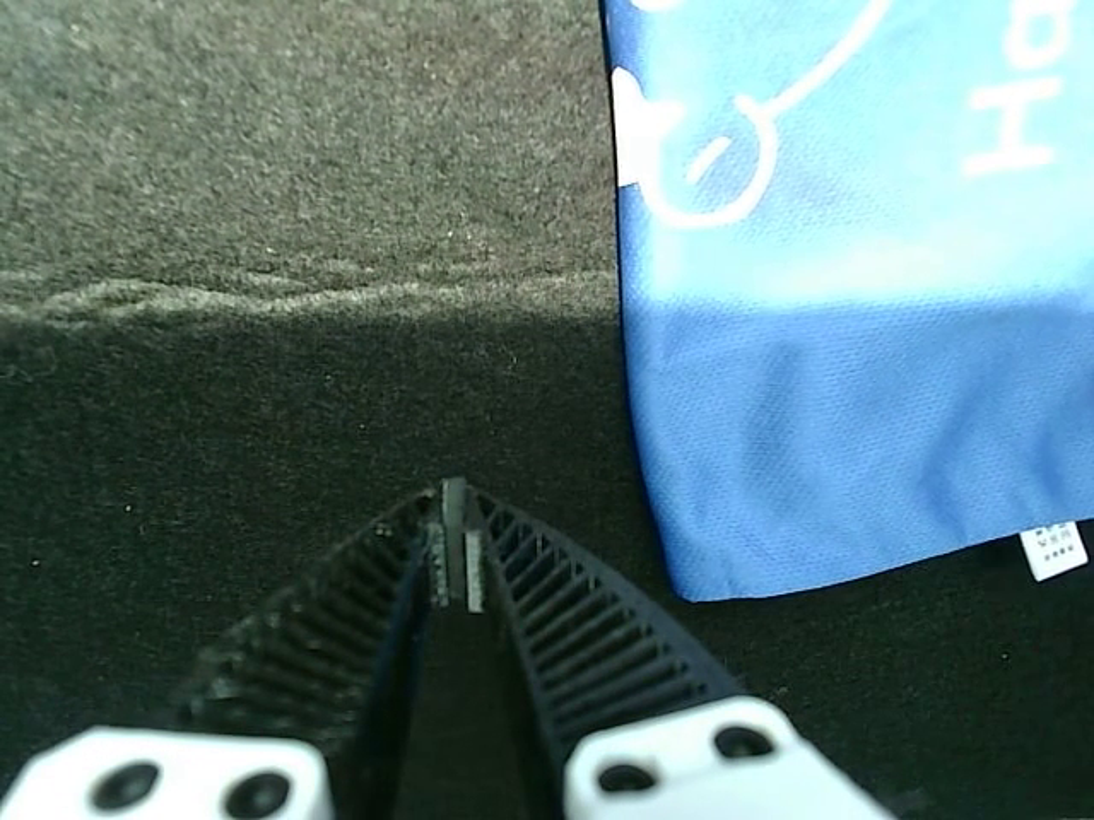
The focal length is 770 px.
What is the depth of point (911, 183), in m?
0.180
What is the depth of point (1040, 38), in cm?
17.4
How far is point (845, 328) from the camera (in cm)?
18.9
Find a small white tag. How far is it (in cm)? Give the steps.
Location: (1058, 547)
Edges: (1028, 558), (1081, 539)
Size in the image = sqrt((1081 - 1028)^2 + (558 - 539)^2) = 56 px
True size: about 1.6 cm
Depth = focal length * true size / size in the image = 770 * 1.6 / 56 = 22.0 cm
